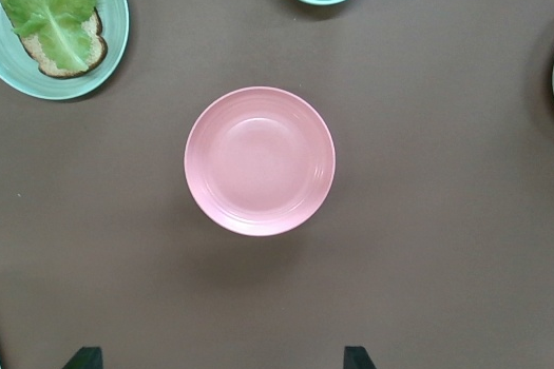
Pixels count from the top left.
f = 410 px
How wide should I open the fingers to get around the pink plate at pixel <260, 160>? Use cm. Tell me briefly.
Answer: The real width of the pink plate at pixel <260, 160> is roughly 19.5 cm.
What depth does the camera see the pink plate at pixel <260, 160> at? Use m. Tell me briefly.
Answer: In camera coordinates, the pink plate at pixel <260, 160> has a depth of 0.558 m.
